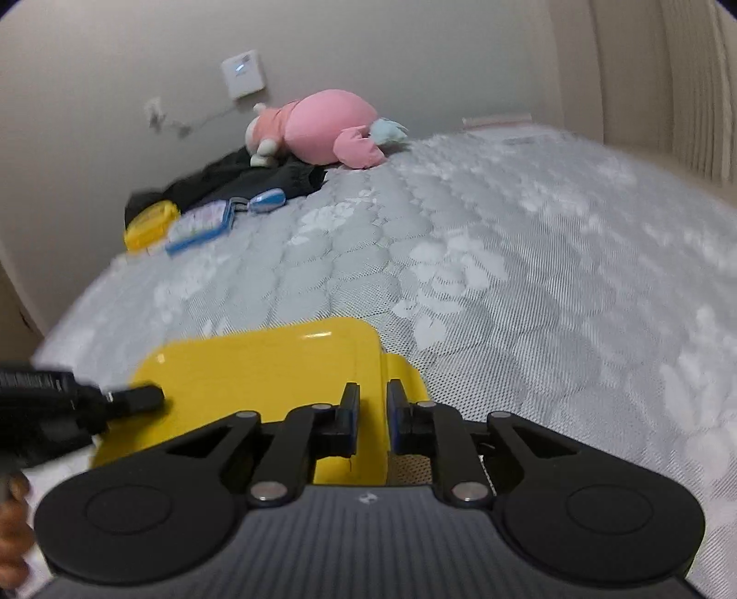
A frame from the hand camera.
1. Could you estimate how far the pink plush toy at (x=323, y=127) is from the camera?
roughly 802 millimetres
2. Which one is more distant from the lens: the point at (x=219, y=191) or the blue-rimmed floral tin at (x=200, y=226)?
the point at (x=219, y=191)
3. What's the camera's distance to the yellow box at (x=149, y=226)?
roughly 680 millimetres
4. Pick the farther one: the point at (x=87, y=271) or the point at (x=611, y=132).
the point at (x=87, y=271)
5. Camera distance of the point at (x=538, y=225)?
roughly 408 millimetres
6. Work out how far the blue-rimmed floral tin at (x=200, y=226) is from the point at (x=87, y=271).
roughly 1341 millimetres
